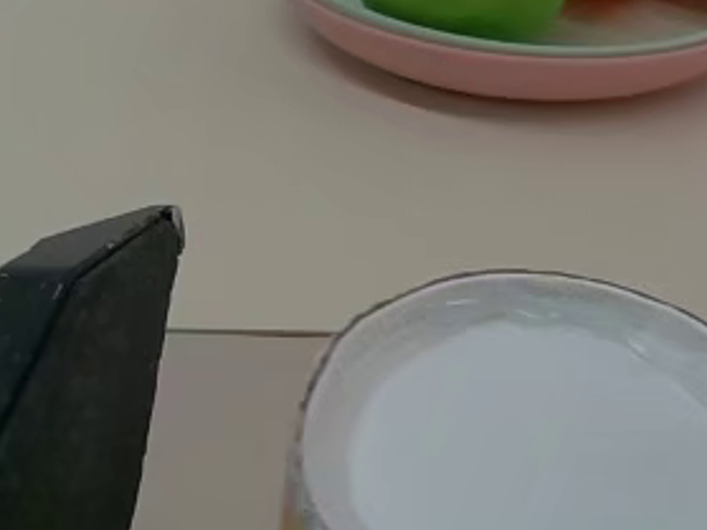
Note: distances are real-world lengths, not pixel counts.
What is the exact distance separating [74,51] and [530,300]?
0.943 ft

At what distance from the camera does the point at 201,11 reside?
0.39 metres

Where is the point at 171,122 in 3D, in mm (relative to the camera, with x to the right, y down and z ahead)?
(-58, -45, 321)

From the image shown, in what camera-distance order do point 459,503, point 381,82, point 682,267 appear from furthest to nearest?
point 381,82 > point 682,267 > point 459,503

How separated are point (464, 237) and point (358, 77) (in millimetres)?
100

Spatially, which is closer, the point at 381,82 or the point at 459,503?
the point at 459,503

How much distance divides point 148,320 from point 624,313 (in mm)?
52

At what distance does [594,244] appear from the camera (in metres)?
0.27

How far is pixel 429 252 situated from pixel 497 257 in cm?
1.8

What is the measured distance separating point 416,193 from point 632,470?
0.644 feet

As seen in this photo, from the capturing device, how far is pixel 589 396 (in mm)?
104

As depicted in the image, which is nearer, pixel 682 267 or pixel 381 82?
pixel 682 267

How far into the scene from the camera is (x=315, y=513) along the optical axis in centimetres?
8.8

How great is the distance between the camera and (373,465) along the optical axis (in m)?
0.09

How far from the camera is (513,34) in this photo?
0.32 m

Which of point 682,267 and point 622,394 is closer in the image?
point 622,394

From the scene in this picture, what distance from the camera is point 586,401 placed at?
103mm

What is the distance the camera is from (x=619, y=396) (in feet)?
0.34

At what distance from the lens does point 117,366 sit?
8.8 cm

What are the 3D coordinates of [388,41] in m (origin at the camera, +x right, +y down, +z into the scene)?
(0.011, -0.071, 0.313)

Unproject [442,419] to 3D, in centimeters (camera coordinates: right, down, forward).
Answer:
(0.9, 1.5, 10.0)

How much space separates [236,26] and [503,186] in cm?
14.4

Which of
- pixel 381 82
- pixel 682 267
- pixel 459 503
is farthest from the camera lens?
pixel 381 82
